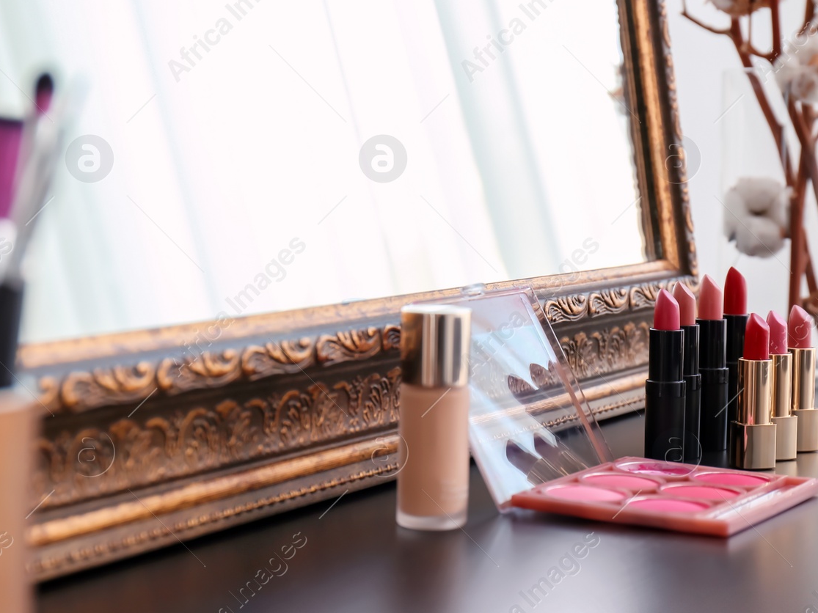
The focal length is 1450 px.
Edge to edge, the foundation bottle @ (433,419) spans 26 millimetres.
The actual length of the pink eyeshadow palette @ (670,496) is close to 125 millimetres.
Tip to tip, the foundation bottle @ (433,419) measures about 86 millimetres.
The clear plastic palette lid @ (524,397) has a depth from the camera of 632 millimetres.
